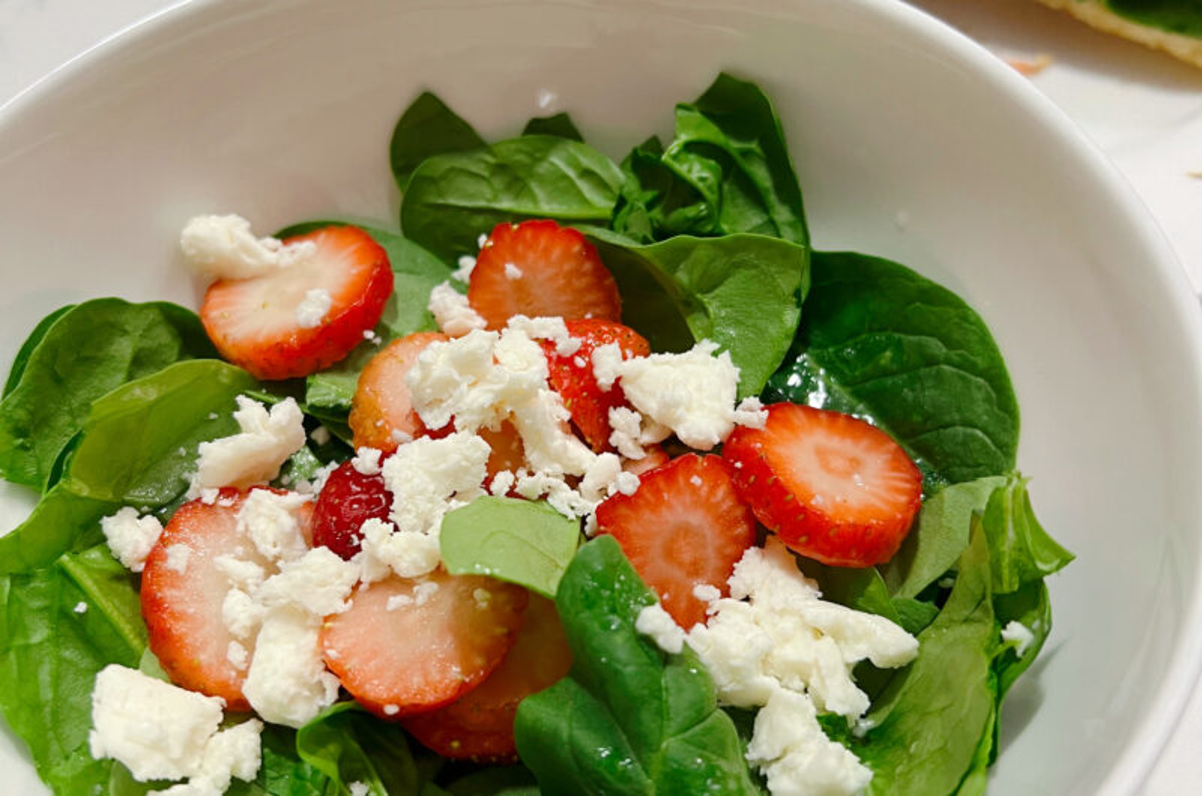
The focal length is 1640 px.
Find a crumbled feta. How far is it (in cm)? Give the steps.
Pixel: (791, 637)
Edges: (709, 616), (908, 661)
Size in the image = √((908 − 709)² + (661 − 616)²) = 204 px
Physical size ≈ 3.3 cm
Distance = focal length × physical size / size in the image = 1640 × 3.3 / 204 = 26.5 cm
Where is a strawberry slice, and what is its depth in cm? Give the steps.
Pixel: (199, 597)
Edges: (193, 690), (203, 503)
Size in the image = √((203 − 193)² + (690 − 503)²) = 187 px
Physical size ≈ 3.2 cm
Distance = focal length × physical size / size in the image = 1640 × 3.2 / 187 = 28.1 cm
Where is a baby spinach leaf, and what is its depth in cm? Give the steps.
Pixel: (903, 367)
Edges: (810, 289), (1011, 454)
Size in the image = √((1011 − 810)² + (454 − 289)²) = 260 px
Physical size ≈ 4.8 cm
Distance = focal length × physical size / size in the image = 1640 × 4.8 / 260 = 30.3 cm
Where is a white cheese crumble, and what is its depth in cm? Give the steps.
Pixel: (236, 248)
Edges: (179, 241), (311, 256)
Size in the image = √((311 − 179)² + (256 − 241)²) = 133 px
Physical size ≈ 2.5 cm
Distance = focal length × physical size / size in the image = 1640 × 2.5 / 133 = 30.8 cm
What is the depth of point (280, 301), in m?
0.308
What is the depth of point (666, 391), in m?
0.285
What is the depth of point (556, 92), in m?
0.320
